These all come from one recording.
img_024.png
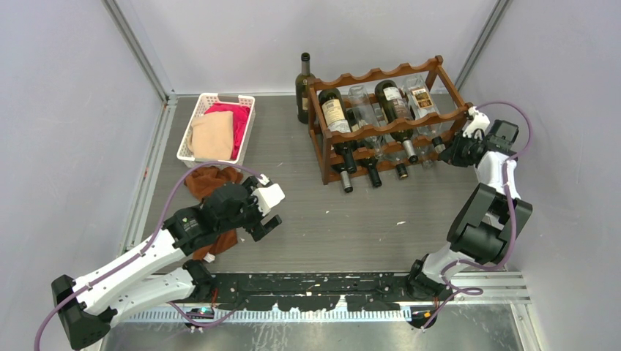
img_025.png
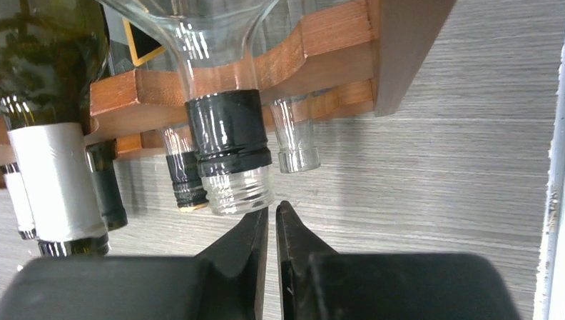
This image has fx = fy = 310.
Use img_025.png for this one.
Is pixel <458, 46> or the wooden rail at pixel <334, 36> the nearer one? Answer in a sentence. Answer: The wooden rail at pixel <334, 36> is the nearer one.
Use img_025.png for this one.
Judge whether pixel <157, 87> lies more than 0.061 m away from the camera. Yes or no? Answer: yes
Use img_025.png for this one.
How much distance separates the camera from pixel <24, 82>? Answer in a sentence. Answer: That's 0.132 m.
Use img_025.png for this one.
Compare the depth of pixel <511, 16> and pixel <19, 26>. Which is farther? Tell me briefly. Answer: Looks like pixel <511, 16>.
